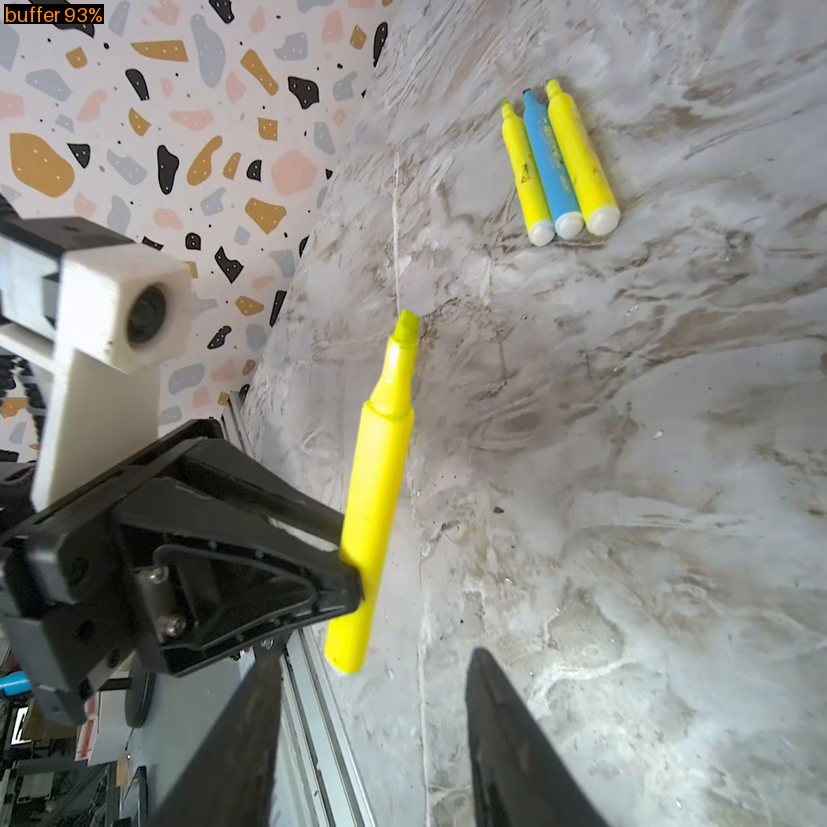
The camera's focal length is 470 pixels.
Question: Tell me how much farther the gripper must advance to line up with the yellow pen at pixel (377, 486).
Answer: 50 millimetres

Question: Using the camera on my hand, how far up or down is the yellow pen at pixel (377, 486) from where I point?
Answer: 7 millimetres up

